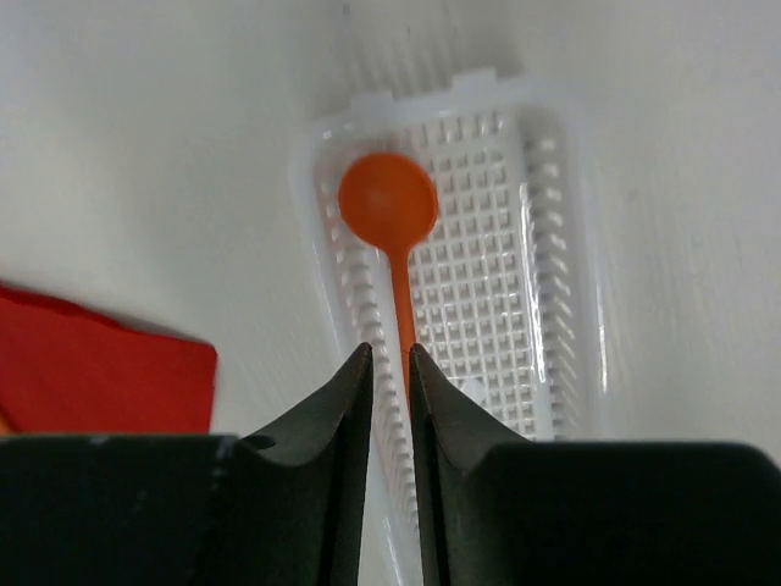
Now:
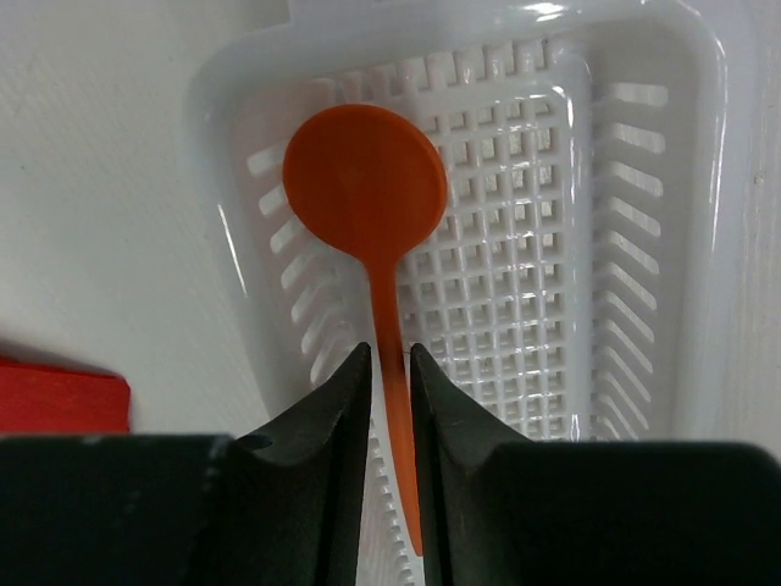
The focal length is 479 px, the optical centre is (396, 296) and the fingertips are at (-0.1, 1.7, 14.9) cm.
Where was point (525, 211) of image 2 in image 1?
[489, 220]
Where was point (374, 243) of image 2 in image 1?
[392, 239]
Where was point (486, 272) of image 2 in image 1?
[466, 261]
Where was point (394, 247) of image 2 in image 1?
[406, 242]
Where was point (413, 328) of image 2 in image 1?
[419, 302]
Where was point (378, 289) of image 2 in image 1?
[399, 272]
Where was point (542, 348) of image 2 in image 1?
[508, 316]
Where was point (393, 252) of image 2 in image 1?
[405, 245]
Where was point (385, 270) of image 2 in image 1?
[403, 258]
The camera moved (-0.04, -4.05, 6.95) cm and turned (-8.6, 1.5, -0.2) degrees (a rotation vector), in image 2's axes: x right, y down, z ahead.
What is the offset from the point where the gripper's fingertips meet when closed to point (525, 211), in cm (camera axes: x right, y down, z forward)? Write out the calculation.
In image 1: (489, 220)
Lens distortion: small
With the camera's turn undone = (489, 220) rotated by (8.6, -1.5, 0.2) degrees = (480, 145)
Shift in y = 145 - 211 = -66 px
Pixels from centre = 145 - 296 = -151 px
Depth = (focal length · move down - pixels from centre · move ahead) / shift = (479 · (-4.05) - (-151) · 6.95) / (-66) = (-1939.95 - (-1049.45)) / (-66) = -890.5 / (-66) = 13.5 cm
Right of the camera = (x - centre x) · depth / focal length = (525 - 396) · 13.5 / 479 = 3.6 cm
Down from the camera = (y - centre y) · depth / focal length = (211 - 296) · 13.5 / 479 = -2.4 cm
Offset = (right, down, depth) - fingertips = (3.6, -2.4, 13.5) - (-0.1, 1.7, 14.9) = (3.7, -4.1, -1.4) cm
Between the fingers? no
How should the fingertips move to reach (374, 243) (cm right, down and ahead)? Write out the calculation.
In image 1: (392, 239)
Lens distortion: small
With the camera's turn undone = (392, 239) rotated by (8.6, -1.5, 0.2) degrees = (379, 164)
Shift in y = 164 - 243 = -79 px
Pixels from centre = 164 - 296 = -132 px
Depth = (focal length · move down - pixels from centre · move ahead) / shift = (479 · (-4.05) - (-132) · 6.95) / (-79) = (-1939.95 - (-917.4)) / (-79) = -1022.55 / (-79) = 12.9 cm
Right of the camera = (x - centre x) · depth / focal length = (374 - 396) · 12.9 / 479 = -0.6 cm
Down from the camera = (y - centre y) · depth / focal length = (243 - 296) · 12.9 / 479 = -1.4 cm
Offset = (right, down, depth) - fingertips = (-0.6, -1.4, 12.9) - (-0.1, 1.7, 14.9) = (-0.5, -3.1, -2.0) cm
Between the fingers? no
